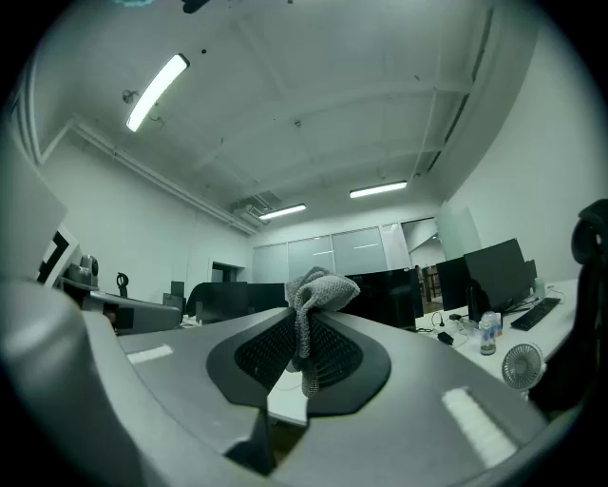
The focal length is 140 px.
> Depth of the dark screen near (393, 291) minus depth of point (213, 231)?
-2.6 metres
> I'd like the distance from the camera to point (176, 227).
2.4 metres
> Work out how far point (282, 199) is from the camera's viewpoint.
4.2 metres
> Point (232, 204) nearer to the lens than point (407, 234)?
nope
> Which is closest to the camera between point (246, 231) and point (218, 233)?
point (218, 233)
